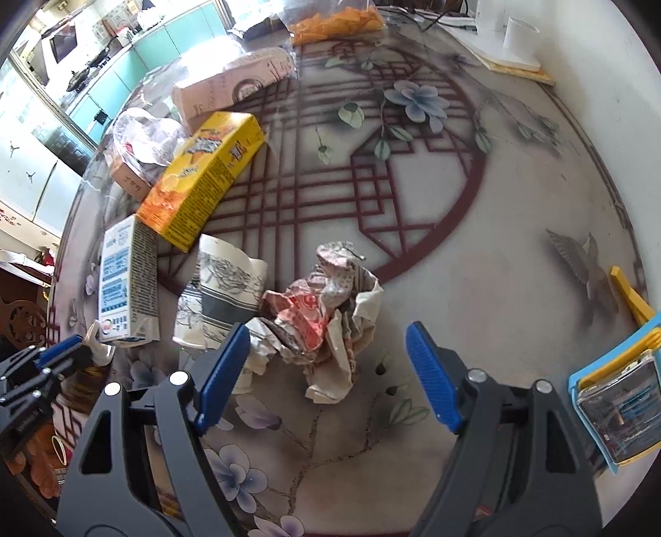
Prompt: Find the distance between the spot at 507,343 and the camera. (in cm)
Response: 14.0

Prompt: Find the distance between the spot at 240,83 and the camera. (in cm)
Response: 23.0

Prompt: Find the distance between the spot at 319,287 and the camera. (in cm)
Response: 14.0

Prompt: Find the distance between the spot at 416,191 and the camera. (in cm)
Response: 18.7

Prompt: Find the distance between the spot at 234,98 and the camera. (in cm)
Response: 23.7

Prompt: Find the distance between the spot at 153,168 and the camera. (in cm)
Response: 25.3

